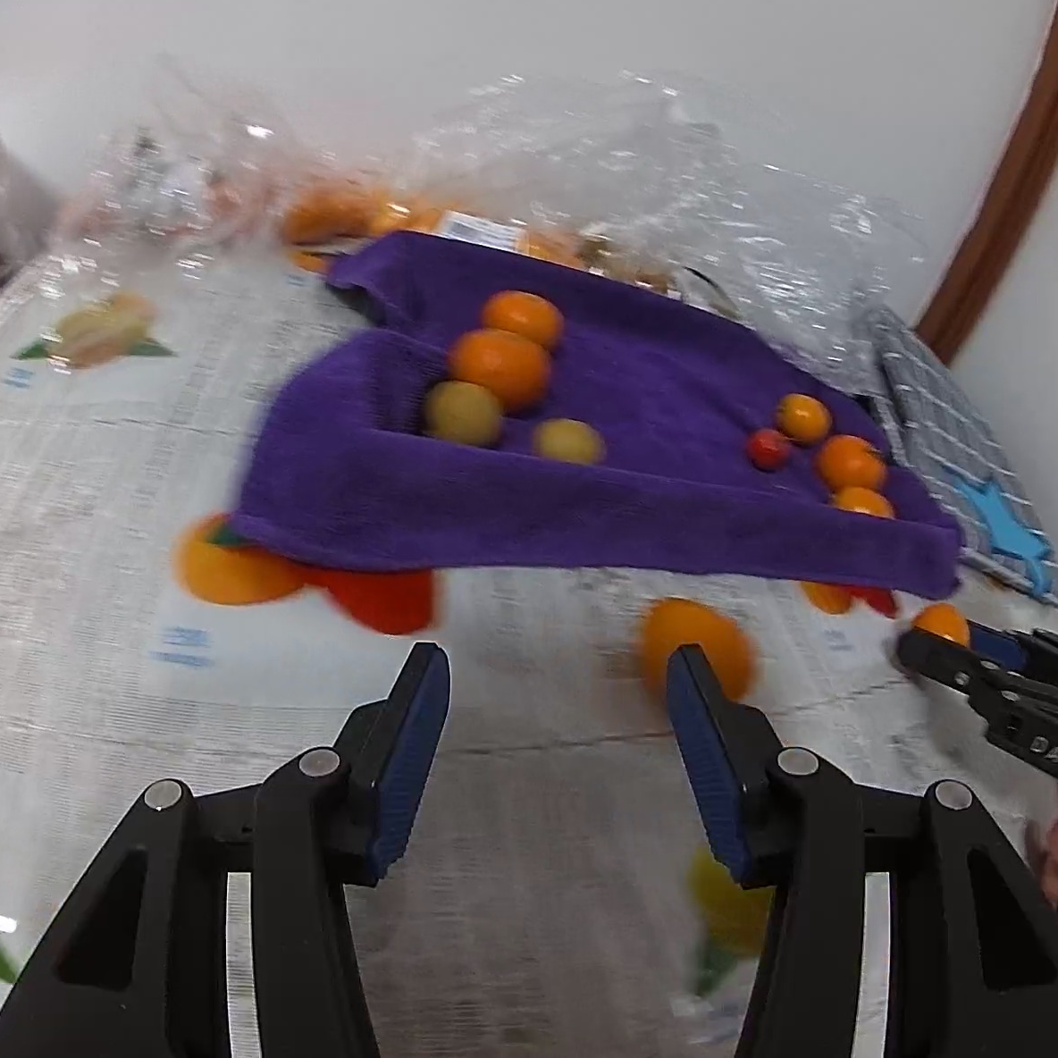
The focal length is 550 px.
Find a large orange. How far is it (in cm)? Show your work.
Position in the image: (509, 365)
Opposite edges: (459, 338), (545, 391)
Apparent size = √((545 - 459)² + (391 - 338)²) = 101 px
Real size ≈ 4.3 cm
Distance from the camera = focal length · real size / apparent size = 550 · 4.3 / 101 = 23.4 cm
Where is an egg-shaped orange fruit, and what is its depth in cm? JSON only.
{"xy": [524, 314], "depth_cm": 26.5}
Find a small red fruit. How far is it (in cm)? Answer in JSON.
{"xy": [768, 447], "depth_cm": 28.2}
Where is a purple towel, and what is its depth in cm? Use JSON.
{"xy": [345, 487], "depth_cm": 14.8}
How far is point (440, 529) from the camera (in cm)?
16.5
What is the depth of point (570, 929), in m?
0.103
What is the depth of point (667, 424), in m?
0.286
